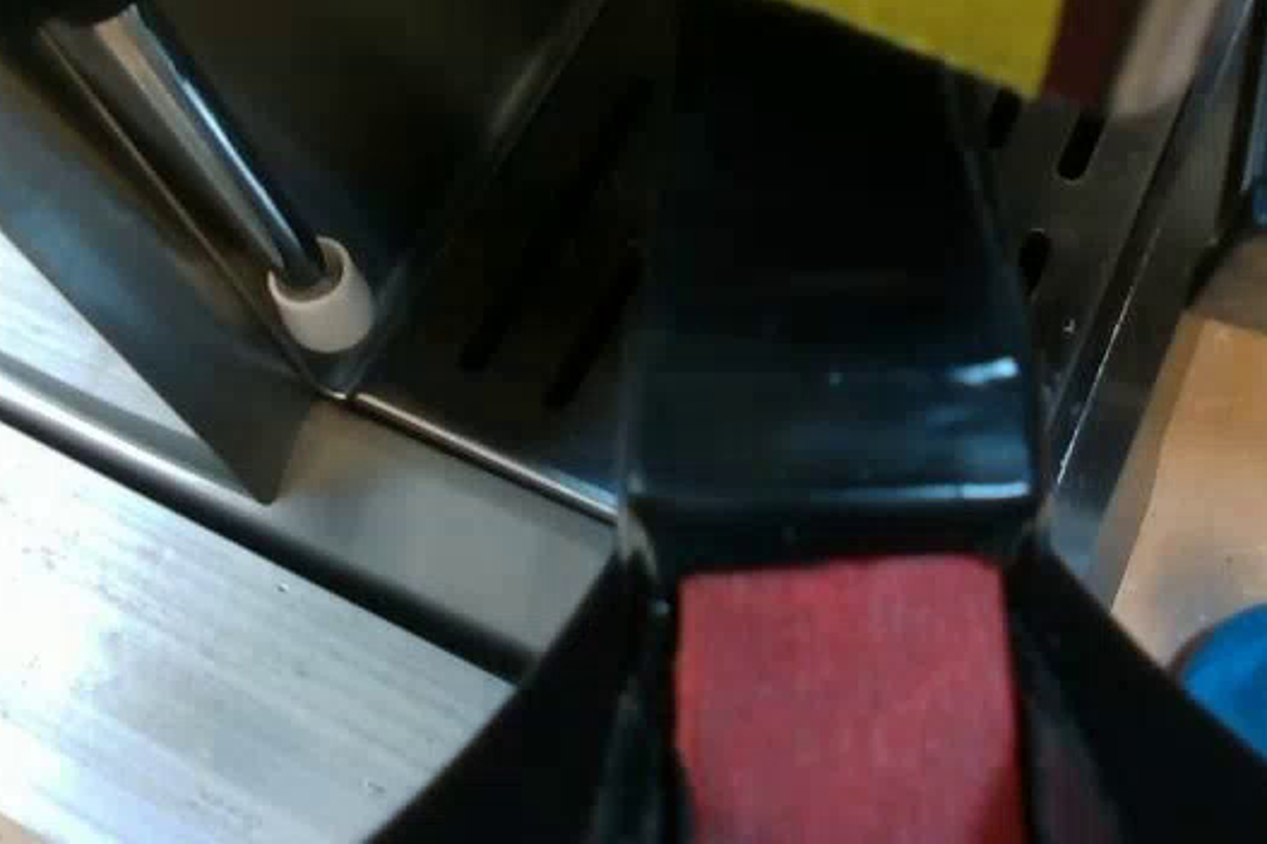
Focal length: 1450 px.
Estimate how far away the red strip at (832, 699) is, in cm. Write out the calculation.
True span ~ 1.9 cm
Edge pixels: (676, 699), (1013, 699)
Span in pixels = 1013 - 676 = 337 px
Distance = focal length * true span / span in pixels = 1450 * 1.9 / 337 = 8.2 cm
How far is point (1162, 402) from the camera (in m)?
0.263
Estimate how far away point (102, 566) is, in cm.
23.8
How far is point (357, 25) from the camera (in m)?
0.212
